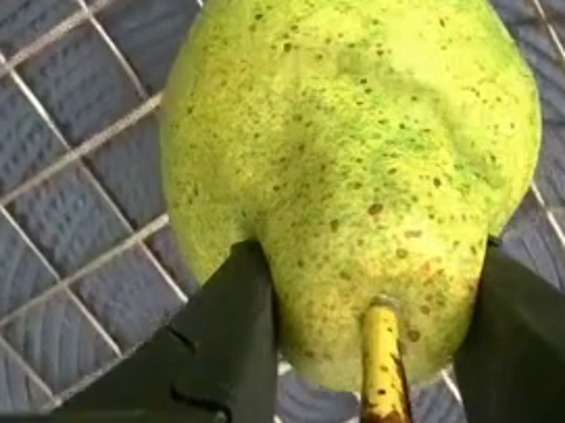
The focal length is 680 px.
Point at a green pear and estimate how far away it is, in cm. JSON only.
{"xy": [351, 123], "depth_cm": 10.2}
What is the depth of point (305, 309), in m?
0.09
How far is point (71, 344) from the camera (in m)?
0.20
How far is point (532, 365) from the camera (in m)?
0.07
